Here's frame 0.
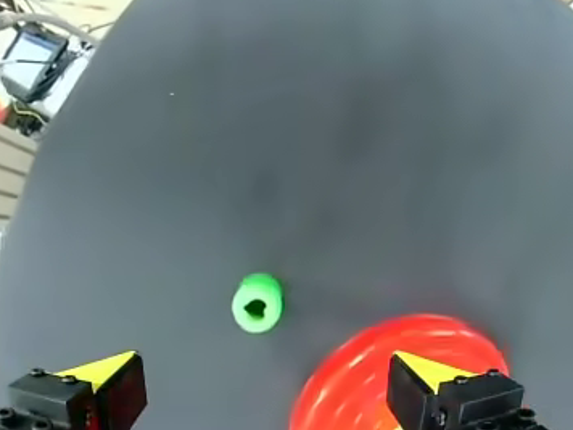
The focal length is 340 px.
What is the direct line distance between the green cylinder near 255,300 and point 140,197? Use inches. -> 4.5 inches
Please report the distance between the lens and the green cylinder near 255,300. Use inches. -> 6.4 inches
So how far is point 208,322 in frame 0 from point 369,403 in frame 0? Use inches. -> 4.5 inches
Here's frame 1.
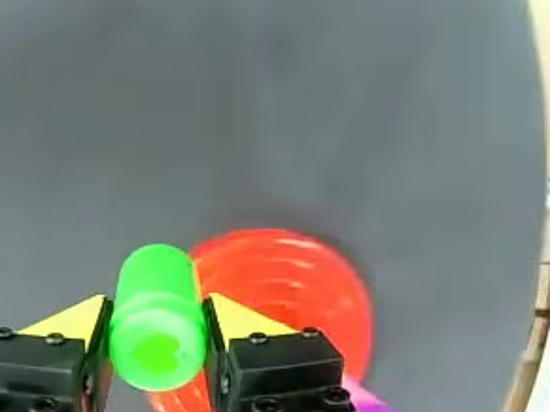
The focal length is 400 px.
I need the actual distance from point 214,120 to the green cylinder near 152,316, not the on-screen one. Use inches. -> 8.5 inches
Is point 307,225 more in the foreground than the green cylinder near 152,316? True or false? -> false
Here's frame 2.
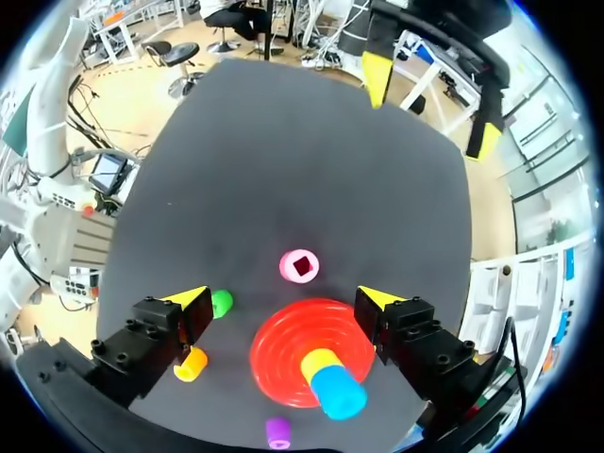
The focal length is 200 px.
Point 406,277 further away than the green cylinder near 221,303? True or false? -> true
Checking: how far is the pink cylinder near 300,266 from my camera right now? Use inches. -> 8.1 inches
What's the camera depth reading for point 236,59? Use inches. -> 13.3 inches
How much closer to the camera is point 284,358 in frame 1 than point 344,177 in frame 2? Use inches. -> 8.1 inches
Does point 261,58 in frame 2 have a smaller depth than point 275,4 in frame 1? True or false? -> false
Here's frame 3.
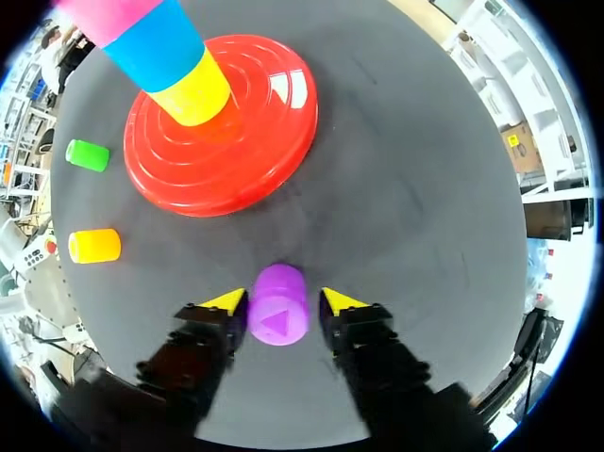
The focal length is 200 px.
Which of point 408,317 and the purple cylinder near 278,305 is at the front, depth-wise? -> the purple cylinder near 278,305
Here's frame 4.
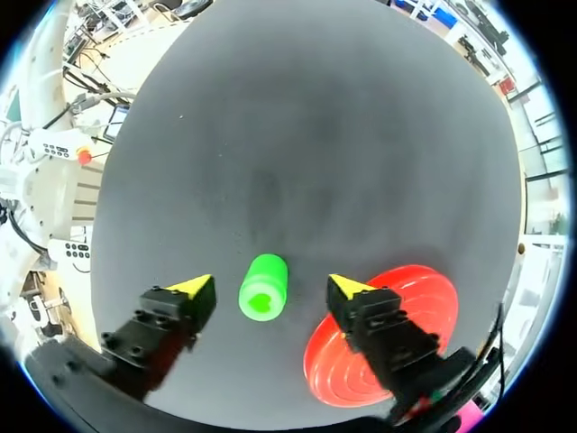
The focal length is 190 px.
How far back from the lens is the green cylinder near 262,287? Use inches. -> 3.3 inches
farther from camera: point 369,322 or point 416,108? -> point 416,108
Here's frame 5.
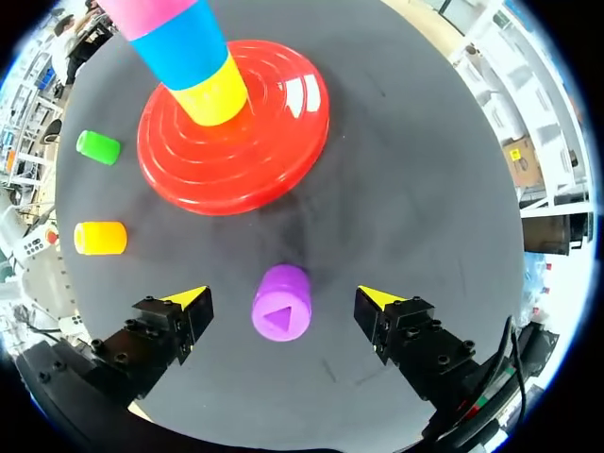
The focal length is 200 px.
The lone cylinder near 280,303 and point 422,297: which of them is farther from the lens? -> point 422,297
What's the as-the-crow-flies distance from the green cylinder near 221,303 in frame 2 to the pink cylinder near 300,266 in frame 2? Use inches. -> 3.7 inches
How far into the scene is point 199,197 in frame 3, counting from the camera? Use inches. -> 4.7 inches
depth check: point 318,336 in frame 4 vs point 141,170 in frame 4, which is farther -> point 141,170 in frame 4
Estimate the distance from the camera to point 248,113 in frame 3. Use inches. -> 4.6 inches
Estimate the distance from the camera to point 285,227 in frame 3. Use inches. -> 5.4 inches
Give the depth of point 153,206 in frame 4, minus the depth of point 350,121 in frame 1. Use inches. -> -6.7 inches
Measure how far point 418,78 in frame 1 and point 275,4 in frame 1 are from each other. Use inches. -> 5.7 inches
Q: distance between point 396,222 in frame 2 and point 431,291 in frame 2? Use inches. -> 5.5 inches
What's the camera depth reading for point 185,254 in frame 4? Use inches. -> 5.5 inches
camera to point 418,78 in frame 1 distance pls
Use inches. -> 13.3 inches
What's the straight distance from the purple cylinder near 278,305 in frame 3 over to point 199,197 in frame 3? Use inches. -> 3.2 inches
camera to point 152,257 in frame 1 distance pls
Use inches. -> 4.5 inches
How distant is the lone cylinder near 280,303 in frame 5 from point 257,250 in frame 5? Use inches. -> 2.2 inches
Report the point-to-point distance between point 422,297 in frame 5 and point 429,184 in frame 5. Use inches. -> 3.9 inches
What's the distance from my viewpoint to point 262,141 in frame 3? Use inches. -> 4.6 inches
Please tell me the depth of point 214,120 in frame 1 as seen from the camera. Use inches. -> 11.2 inches
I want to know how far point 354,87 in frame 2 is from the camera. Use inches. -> 14.0 inches
